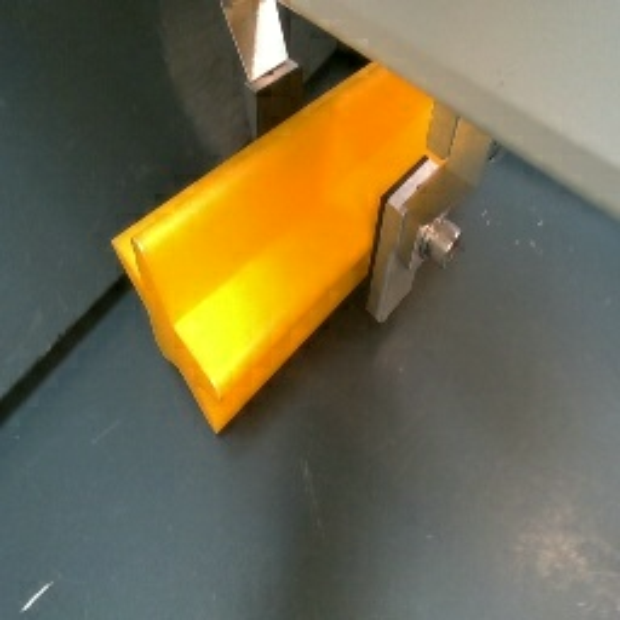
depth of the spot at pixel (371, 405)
Around 0.129 m.
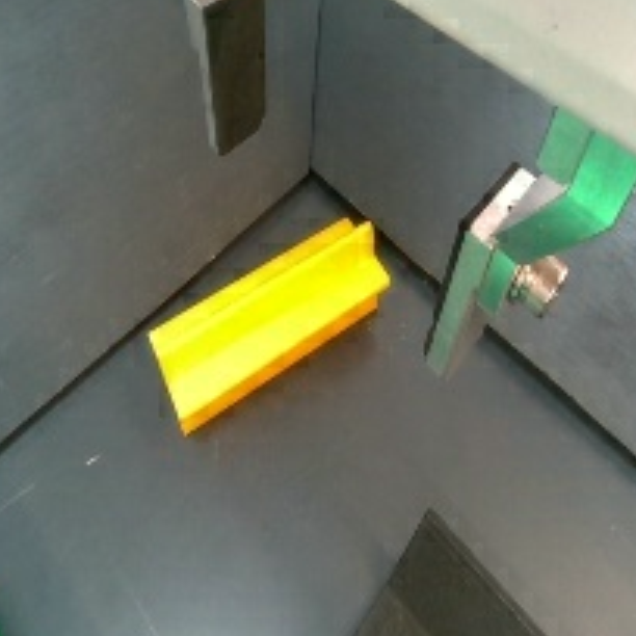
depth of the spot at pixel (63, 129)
Around 0.305 m.
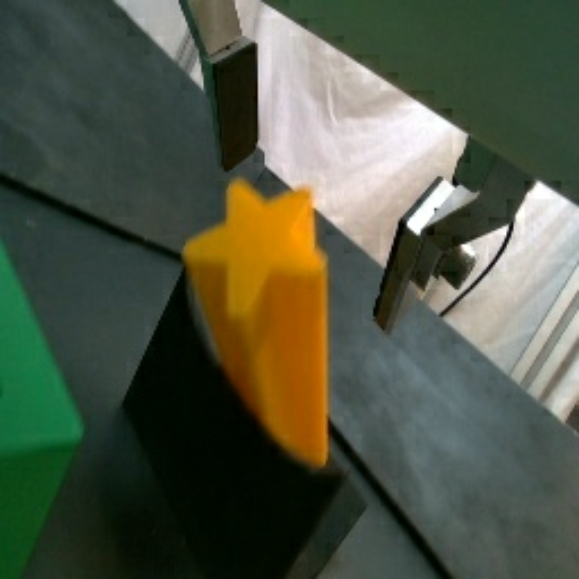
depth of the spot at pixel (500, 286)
Around 0.520 m.
